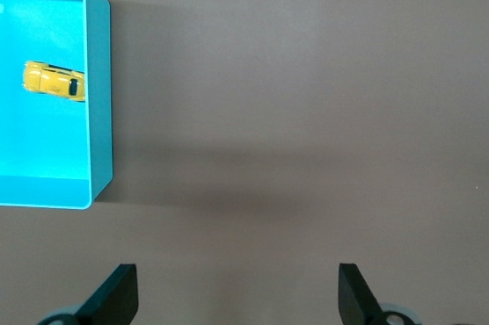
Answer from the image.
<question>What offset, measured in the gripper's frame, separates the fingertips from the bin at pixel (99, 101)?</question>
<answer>left by 22.5 centimetres; up by 9.0 centimetres; forward by 34.0 centimetres</answer>
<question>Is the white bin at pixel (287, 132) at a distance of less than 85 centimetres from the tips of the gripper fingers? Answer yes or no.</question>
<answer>no white bin in view</answer>
